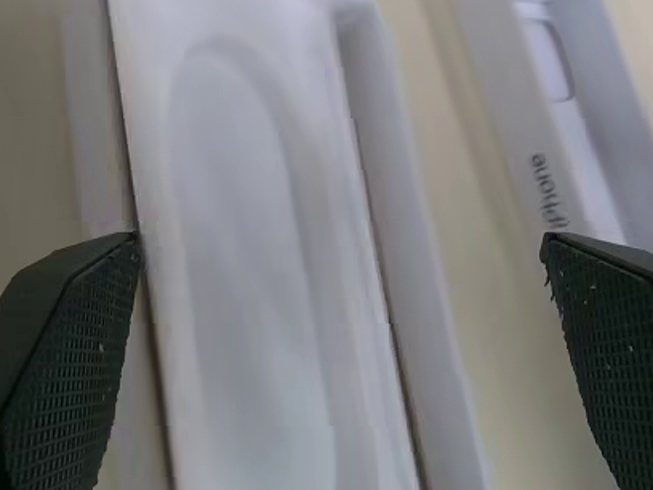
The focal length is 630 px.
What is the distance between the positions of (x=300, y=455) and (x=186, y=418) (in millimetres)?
38

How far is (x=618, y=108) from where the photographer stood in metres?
0.306

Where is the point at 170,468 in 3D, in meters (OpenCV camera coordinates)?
(-0.025, 0.036, 0.102)

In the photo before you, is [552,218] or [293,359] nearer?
[293,359]

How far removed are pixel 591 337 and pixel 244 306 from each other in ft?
0.201

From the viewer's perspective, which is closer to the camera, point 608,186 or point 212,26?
point 212,26

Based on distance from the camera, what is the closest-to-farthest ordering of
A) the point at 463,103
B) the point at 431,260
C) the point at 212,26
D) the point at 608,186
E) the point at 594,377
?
1. the point at 594,377
2. the point at 212,26
3. the point at 431,260
4. the point at 463,103
5. the point at 608,186

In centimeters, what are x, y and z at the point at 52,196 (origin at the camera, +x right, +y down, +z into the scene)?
(-5.2, -0.9, 11.7)

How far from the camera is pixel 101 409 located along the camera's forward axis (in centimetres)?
8.5

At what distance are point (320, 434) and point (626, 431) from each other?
0.071m

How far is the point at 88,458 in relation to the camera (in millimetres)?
78

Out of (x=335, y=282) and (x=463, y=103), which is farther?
(x=463, y=103)

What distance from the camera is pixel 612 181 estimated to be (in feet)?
1.003

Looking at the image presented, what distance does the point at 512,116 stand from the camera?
0.252 meters

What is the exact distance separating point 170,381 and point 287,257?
0.045 m

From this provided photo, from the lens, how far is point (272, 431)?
0.420ft

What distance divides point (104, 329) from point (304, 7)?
0.357ft

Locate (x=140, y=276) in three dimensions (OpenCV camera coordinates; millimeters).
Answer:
(-29, 5, 99)

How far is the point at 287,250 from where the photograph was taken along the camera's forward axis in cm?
13.9

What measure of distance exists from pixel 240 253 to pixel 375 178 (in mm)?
64

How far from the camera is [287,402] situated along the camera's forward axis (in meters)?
0.133

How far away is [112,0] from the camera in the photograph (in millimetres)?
115

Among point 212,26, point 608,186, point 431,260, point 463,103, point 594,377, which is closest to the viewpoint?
point 594,377
